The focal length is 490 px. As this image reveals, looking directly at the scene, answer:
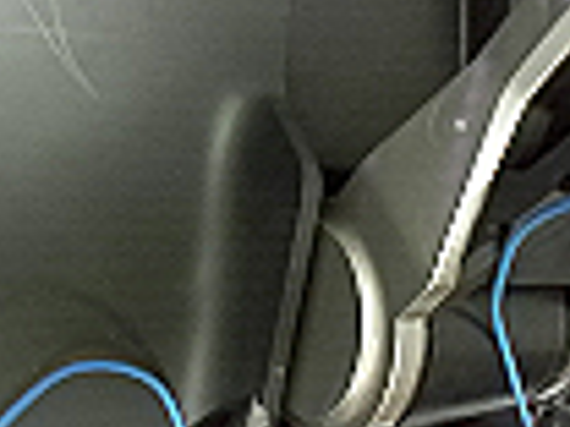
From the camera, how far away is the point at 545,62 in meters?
0.18

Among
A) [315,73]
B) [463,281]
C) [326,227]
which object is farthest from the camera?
[315,73]

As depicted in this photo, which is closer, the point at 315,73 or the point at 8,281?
the point at 8,281

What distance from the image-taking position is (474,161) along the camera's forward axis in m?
0.19

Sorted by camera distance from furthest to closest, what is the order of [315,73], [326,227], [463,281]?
[315,73] > [326,227] > [463,281]

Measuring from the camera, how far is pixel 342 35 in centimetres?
34.1

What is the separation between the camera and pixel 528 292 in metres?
0.25

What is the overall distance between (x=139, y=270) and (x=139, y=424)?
0.250ft

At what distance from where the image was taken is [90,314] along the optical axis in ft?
0.75

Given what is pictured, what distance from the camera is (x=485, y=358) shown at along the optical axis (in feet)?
0.75

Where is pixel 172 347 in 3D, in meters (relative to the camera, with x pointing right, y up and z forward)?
(-0.056, -0.068, 0.250)

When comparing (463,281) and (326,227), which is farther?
(326,227)

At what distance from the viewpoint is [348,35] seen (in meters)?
0.34

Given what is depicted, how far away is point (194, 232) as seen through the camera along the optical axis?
25.0 centimetres

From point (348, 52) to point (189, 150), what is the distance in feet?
0.51

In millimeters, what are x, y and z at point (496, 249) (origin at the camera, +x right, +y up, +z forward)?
(85, -14, 191)

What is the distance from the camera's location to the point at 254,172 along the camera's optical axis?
249 millimetres

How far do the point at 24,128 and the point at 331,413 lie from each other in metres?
0.18

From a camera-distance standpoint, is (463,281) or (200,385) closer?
(463,281)

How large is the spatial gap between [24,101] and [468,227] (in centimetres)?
19.0

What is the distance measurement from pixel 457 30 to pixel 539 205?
26.6cm

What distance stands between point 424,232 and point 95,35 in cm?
16.8

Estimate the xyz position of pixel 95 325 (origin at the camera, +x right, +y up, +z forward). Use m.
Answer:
(-0.087, -0.052, 0.231)
